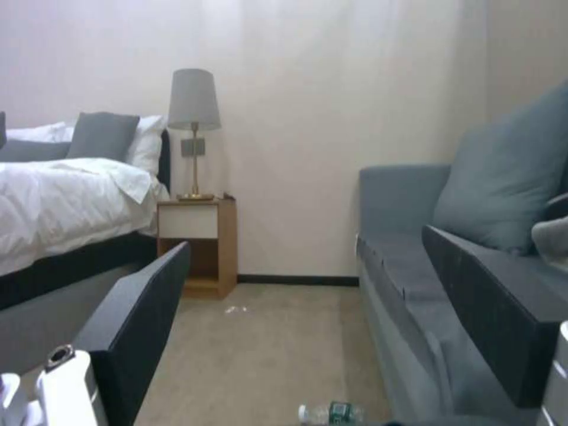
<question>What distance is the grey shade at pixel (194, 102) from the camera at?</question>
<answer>1.68 m.</answer>
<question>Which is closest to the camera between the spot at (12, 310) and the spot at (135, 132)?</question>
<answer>The spot at (12, 310).</answer>
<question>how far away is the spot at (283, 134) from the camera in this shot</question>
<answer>1.94 m.</answer>
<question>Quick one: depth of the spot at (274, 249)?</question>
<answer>1.98 m.</answer>
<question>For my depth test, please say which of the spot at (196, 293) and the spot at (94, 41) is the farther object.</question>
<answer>The spot at (94, 41).</answer>
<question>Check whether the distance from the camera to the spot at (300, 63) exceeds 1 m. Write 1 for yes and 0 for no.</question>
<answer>1</answer>
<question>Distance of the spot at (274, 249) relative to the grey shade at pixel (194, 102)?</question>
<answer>0.86 m.</answer>
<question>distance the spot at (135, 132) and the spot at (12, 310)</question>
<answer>1.07 m.</answer>
